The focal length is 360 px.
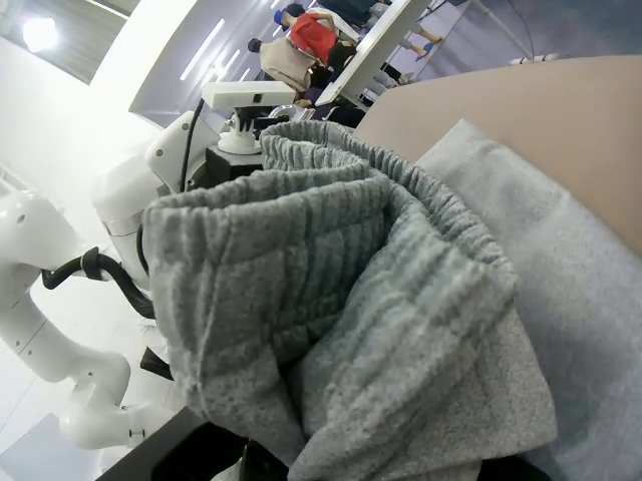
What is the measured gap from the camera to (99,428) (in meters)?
0.551

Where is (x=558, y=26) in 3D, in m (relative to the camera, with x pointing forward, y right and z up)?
(1.611, 1.482, 1.412)

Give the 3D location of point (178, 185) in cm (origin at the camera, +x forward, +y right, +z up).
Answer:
(31.6, -13.3, 6.1)

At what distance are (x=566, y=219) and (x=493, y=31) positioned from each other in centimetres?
322.9

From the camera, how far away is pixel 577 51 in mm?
1388

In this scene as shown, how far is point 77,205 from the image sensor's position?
12.820 ft

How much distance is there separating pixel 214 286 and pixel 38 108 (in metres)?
4.862

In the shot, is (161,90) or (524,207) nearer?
(524,207)

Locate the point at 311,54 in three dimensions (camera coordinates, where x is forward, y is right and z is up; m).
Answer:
(3.498, -0.110, 2.105)

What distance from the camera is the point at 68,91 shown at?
317.3 cm

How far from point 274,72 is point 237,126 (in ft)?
12.750

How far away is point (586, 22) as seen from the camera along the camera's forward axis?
1.375 m

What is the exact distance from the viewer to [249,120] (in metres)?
0.295

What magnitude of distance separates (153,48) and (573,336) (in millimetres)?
4331

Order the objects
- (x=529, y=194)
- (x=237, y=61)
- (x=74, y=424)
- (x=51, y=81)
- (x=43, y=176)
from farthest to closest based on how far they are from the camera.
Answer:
(x=237, y=61), (x=43, y=176), (x=51, y=81), (x=74, y=424), (x=529, y=194)

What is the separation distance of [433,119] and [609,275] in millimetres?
303

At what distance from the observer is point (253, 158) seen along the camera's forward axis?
0.300 metres

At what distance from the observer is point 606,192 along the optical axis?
0.139m

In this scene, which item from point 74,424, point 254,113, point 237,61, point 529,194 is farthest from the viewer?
point 237,61

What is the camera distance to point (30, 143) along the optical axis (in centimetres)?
333.1

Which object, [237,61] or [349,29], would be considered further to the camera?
[237,61]

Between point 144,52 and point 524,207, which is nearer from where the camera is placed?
point 524,207

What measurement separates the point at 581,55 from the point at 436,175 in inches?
74.30
